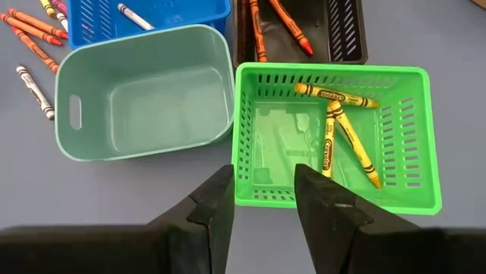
Operator: Tell me the horizontal and vertical moves to align the end effector with the green tray seen at x=414, y=193. Don't guess: give 'unknown' if it isn't shown.
Robot: right 12.6 centimetres; down 5.5 centimetres
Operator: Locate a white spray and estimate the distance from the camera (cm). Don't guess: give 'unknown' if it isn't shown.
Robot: unknown
